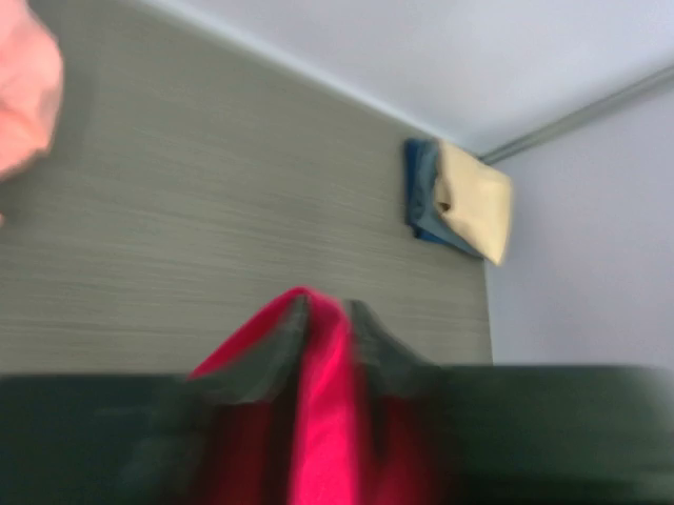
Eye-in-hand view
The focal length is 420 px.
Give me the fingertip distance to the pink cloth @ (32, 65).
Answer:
Close to 40.5 cm.
